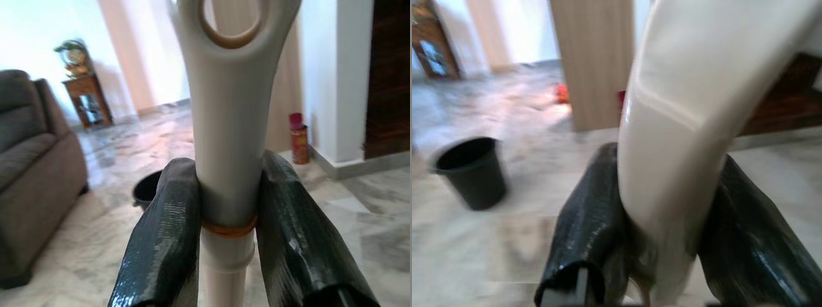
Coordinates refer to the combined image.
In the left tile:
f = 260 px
Q: What's the depth of the white broom handle at (231, 94) in this frame?
Options: 0.7 cm | 2.9 cm | 1.4 cm | 6.2 cm
A: 6.2 cm
Q: Looking at this photo, what's the depth of the surface at (217, 291)?
Options: 4.0 cm | 11.3 cm | 6.7 cm | 2.4 cm
A: 11.3 cm
Q: Given the surface at (232, 90) and the surface at (264, 180), return the one farther from the camera.
Options: the surface at (232, 90) | the surface at (264, 180)
A: the surface at (264, 180)
Q: For this image, determine the depth of the surface at (389, 255).
Options: 151.4 cm | 93.9 cm
A: 93.9 cm
Q: Say how far the surface at (389, 255) is from the surface at (207, 31).
Options: 56.8 cm | 117.1 cm
A: 117.1 cm
Q: What's the distance to the surface at (205, 180) from the camera position?
Options: 4.2 cm | 7.8 cm | 14.4 cm | 2.2 cm
A: 7.8 cm
Q: Guess how far the surface at (207, 31) is from the lens.
Options: 5.9 cm | 2.8 cm | 4.0 cm
A: 5.9 cm
